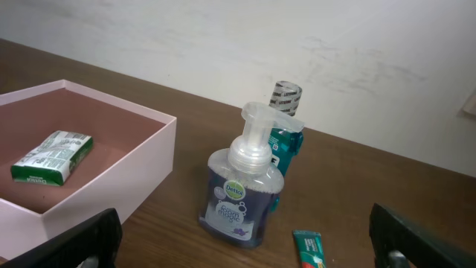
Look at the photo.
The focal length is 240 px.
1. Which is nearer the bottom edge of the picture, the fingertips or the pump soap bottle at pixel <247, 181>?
The fingertips are nearer the bottom of the picture than the pump soap bottle at pixel <247, 181>.
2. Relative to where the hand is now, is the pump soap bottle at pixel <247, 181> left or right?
That's right.
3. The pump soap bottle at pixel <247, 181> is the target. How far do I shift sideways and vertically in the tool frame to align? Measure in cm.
Move 1.0 cm right and 7.0 cm down.
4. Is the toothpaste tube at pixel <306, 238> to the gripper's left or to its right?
Right.
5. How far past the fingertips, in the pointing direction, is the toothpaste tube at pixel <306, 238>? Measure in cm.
14.6 cm forward.
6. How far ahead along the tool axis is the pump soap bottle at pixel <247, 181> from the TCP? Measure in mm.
Estimated 124 mm.
